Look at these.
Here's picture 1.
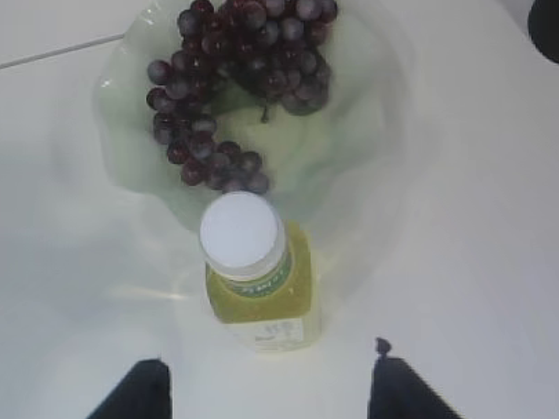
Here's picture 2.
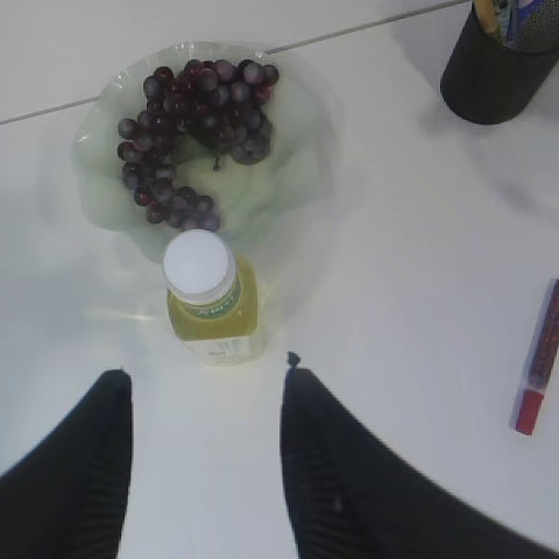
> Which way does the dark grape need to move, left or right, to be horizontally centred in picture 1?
Right
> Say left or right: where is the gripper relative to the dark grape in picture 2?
Right
